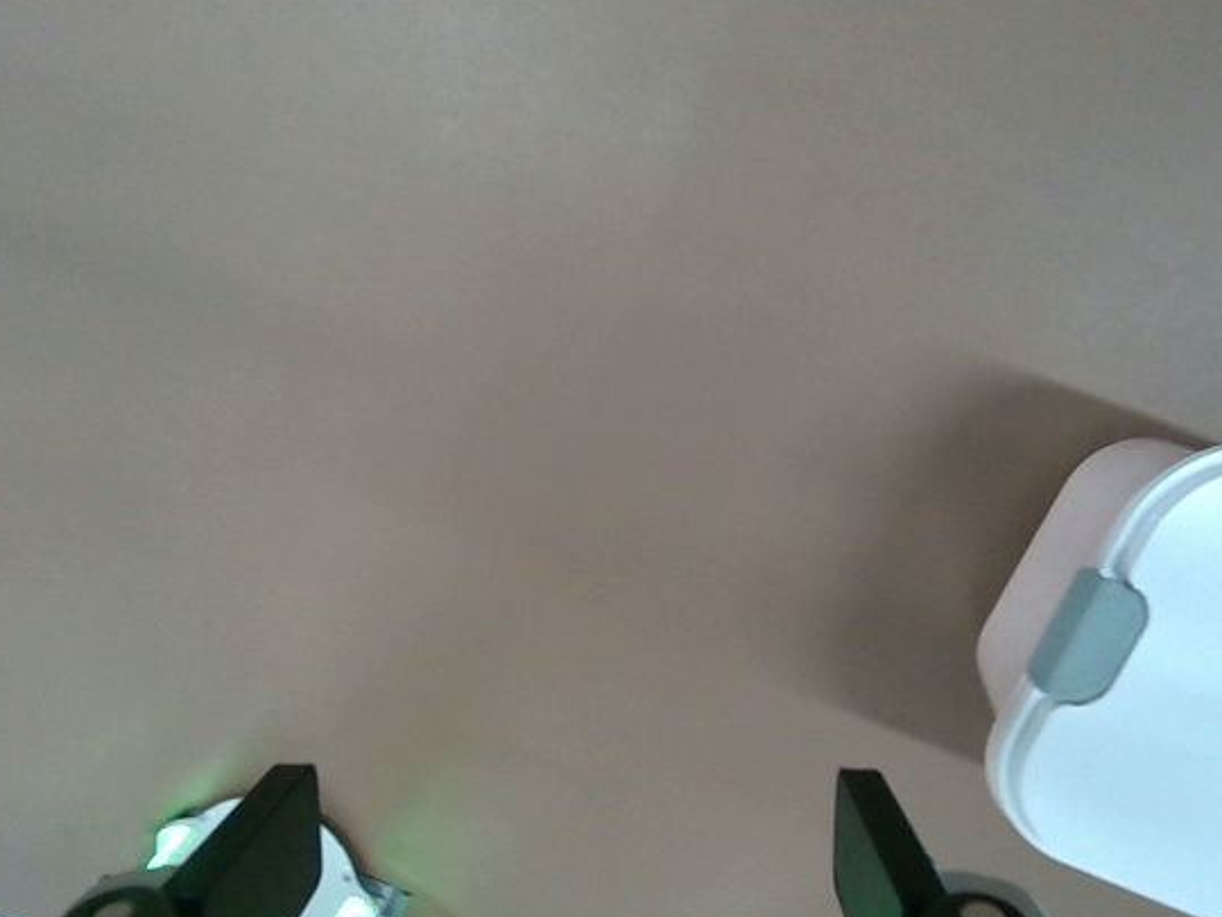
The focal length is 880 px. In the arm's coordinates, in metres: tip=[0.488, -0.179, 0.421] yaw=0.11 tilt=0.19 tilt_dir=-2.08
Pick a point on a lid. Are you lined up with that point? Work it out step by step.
Lid: at (1171, 746)
Going straight down, the gripper lands at: (689, 420)
Offset right in the picture ≈ 0.247 m
Offset up in the picture ≈ -0.136 m
Picture right, in the arm's axes = (cos(yaw), sin(yaw)) = (cos(0.11), sin(0.11)) = (0.994, 0.110)
Picture up, in the arm's axes = (-sin(yaw), cos(yaw)) = (-0.110, 0.994)
Move = offset right · picture right + offset up · picture up = 0.247 · (0.994, 0.110) + (-0.136) · (-0.110, 0.994) = (0.260, -0.108) m
Goal = tip + move = (0.488, -0.179) + (0.260, -0.108) = (0.748, -0.287) m
Distance to move = √(0.260² + (-0.108)²) = 0.282 m
Lined up (within 0.02 m)? 0.282 ≥ 0.02, so no
